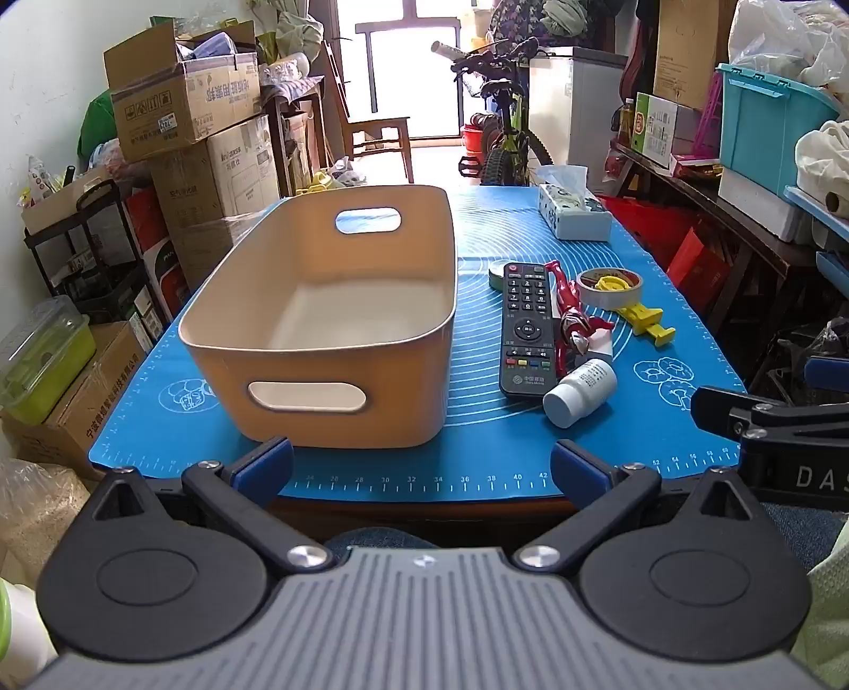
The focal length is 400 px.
Operator: Which of the beige bin and the black remote control is the camera farther from?
Robot: beige bin
Operator: Ignore everything else; how wide is the black remote control? Use millimeters. A rough figure will do. Leave out the unit.
Robot: 49
Operator: Quick check: how far is the black remote control near (526, 372) from the white pill bottle near (582, 391)? Use millimeters. A rough figure will do. Leave out the unit.
Robot: 55
